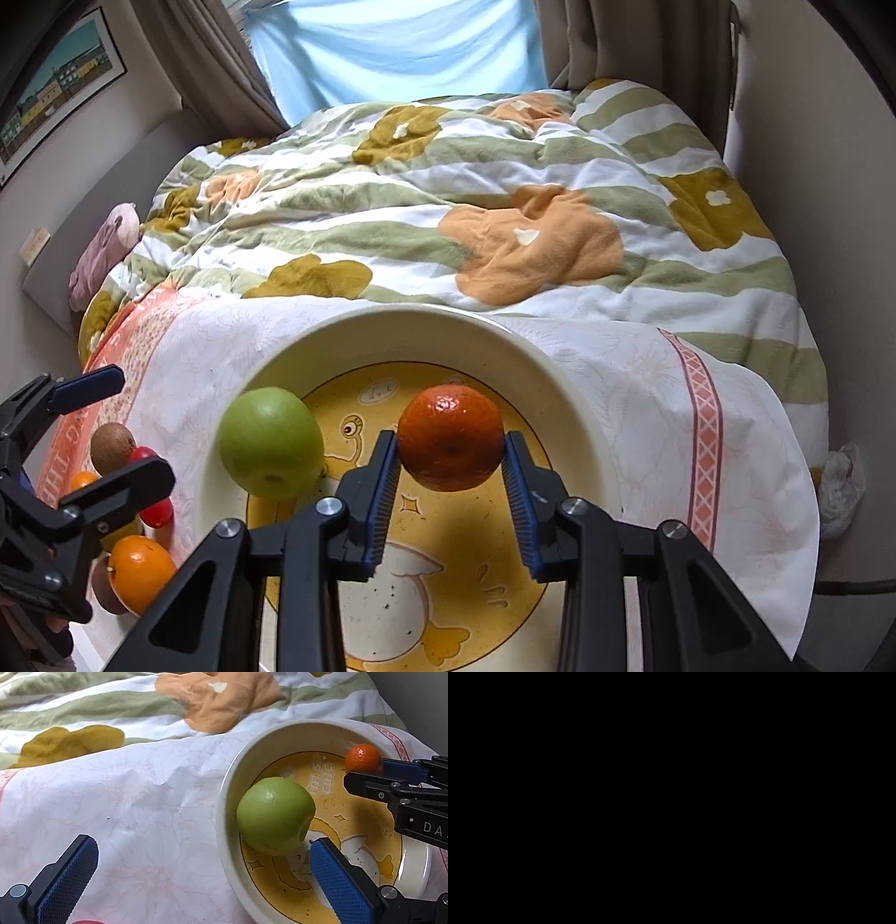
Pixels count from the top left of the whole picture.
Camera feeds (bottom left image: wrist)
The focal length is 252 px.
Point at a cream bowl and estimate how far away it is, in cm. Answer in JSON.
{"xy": [226, 803], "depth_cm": 17.0}
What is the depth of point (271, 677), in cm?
55.4
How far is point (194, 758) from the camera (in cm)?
23.2
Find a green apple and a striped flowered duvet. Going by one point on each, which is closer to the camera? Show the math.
Green apple: at (274, 816), depth ≈ 14.6 cm
Striped flowered duvet: at (124, 680), depth ≈ 53.7 cm
Depths: 14.6 < 53.7
Closer to the camera: green apple
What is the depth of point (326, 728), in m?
0.216
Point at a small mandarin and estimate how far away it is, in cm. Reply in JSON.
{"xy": [363, 759], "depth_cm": 17.2}
